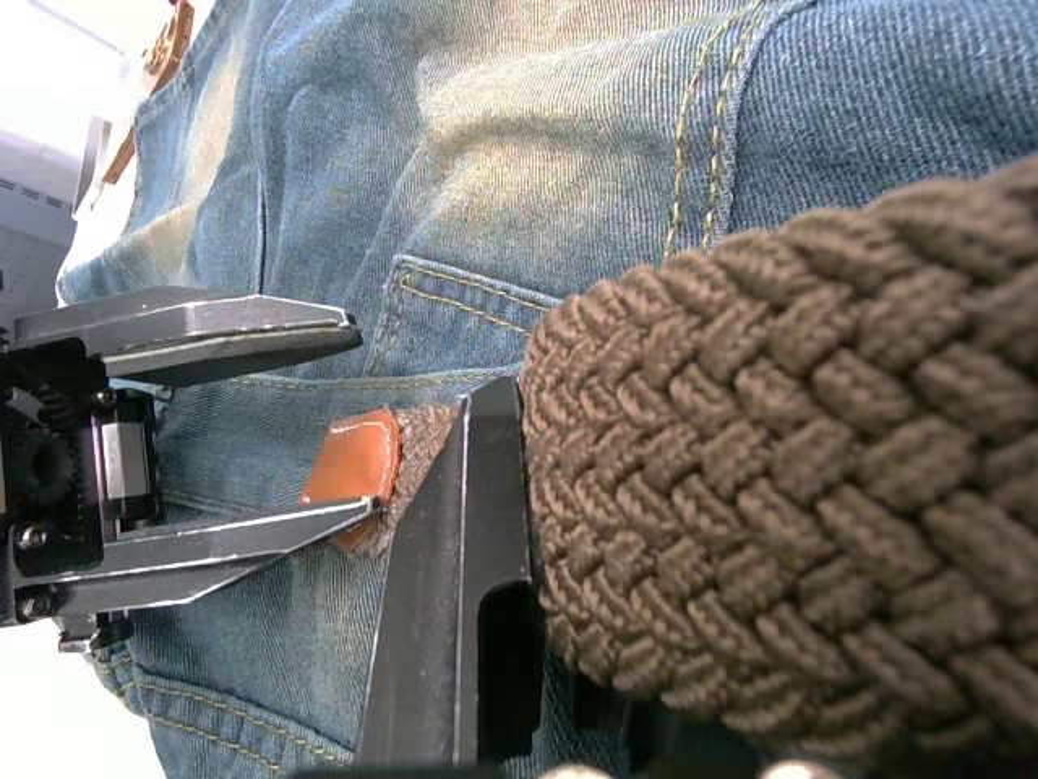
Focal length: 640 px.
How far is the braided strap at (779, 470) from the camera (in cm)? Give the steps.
Real size ≈ 4.5 cm
Edges: (779, 231), (779, 742)
Size in the image = 742 - 231 = 511 px
Depth = focal length · real size / size in the image = 640 · 4.5 / 511 = 5.6 cm
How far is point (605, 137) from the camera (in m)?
0.12
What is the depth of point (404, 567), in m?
0.07
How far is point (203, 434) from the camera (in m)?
0.20
